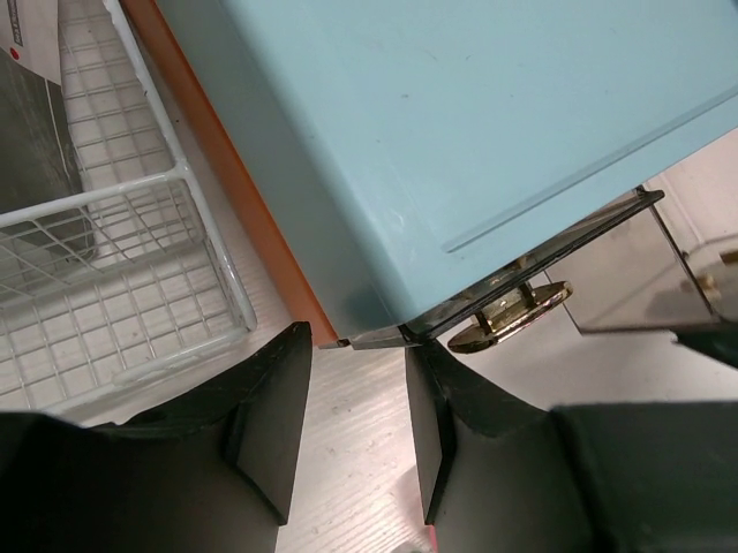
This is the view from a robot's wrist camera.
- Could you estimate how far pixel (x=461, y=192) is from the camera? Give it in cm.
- 10.1 cm.
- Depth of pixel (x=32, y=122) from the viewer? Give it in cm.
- 18.8 cm.
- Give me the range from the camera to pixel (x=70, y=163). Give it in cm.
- 21.1 cm.
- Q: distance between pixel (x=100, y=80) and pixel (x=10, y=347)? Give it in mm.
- 137 mm.
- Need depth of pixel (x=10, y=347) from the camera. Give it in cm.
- 19.7 cm.
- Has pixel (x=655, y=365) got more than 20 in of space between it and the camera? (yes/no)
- No.
